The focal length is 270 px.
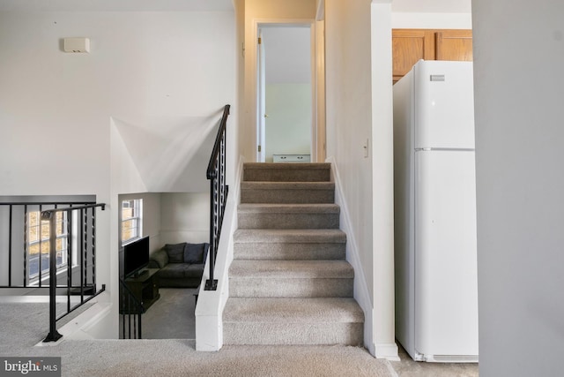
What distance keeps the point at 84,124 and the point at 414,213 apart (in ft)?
9.49

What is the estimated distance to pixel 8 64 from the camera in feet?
8.27

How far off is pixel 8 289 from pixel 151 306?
232 centimetres

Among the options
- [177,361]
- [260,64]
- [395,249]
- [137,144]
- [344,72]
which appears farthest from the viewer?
[260,64]

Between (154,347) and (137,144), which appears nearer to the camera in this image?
(154,347)

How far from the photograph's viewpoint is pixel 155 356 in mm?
1618

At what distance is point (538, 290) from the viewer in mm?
643

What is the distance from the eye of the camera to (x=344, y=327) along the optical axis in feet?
5.74

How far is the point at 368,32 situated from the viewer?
5.72ft

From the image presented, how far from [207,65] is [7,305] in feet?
8.99

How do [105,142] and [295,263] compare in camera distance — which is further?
[105,142]

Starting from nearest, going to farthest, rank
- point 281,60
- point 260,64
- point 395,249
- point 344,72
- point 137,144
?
point 395,249 < point 344,72 < point 137,144 < point 260,64 < point 281,60

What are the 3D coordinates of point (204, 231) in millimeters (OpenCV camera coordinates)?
(-1843, 1020, 6473)

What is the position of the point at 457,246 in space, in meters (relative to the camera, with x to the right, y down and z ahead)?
(1.03, 0.34, 1.60)

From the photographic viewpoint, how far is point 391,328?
1.67 m

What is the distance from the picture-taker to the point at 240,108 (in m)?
2.85

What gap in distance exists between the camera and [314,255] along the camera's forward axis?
227cm

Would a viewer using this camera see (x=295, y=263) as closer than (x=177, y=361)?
No

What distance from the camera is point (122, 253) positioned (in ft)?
15.2

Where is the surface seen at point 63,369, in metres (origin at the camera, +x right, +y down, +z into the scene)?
(-1.23, 1.01, 1.54)

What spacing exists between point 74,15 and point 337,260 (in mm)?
3198

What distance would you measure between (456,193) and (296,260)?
123 centimetres

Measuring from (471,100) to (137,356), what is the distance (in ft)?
8.16
